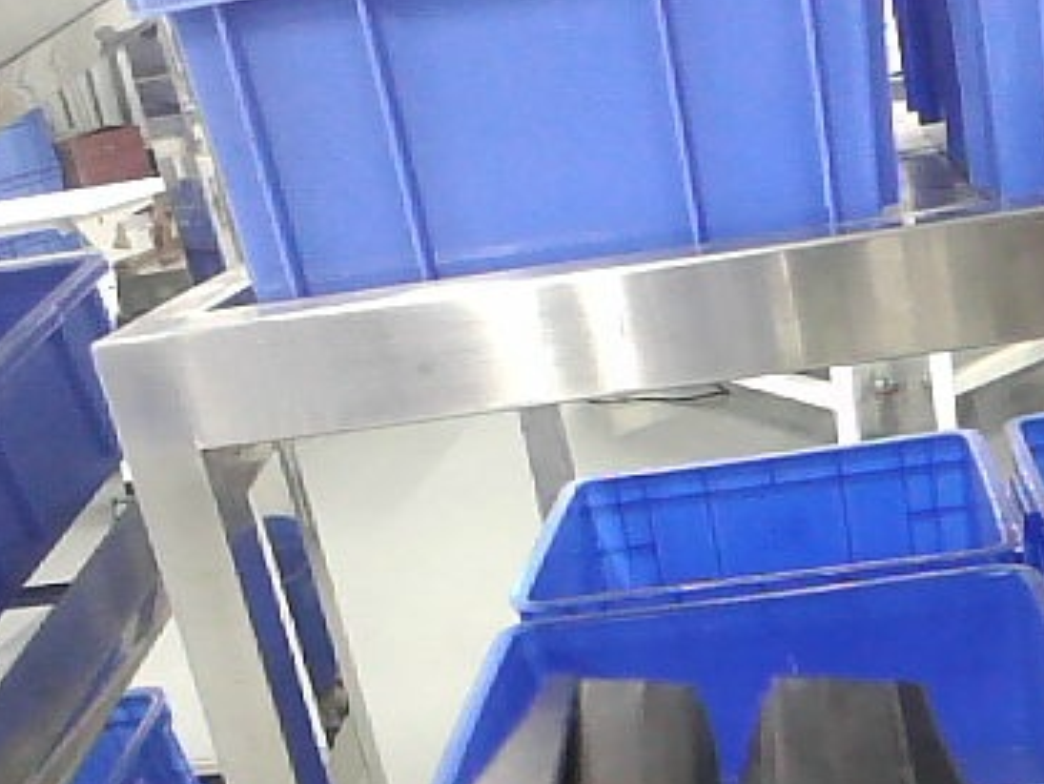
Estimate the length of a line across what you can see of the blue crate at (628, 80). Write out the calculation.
Actual size ≈ 31.8 cm
Endpoints: (215, 150), (881, 38)
Apparent size = √((881 − 215)² + (150 − 38)²) = 675 px
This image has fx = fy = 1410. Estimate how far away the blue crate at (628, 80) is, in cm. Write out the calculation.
Distance from the camera = focal length × actual size ÷ apparent size = 1410 × 31.8 ÷ 675 = 66.4 cm
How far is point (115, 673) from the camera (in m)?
1.071
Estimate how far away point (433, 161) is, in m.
0.667
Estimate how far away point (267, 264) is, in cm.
69.1
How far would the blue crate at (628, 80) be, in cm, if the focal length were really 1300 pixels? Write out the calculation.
Distance from the camera = focal length × actual size ÷ apparent size = 1300 × 31.8 ÷ 675 = 61.2 cm
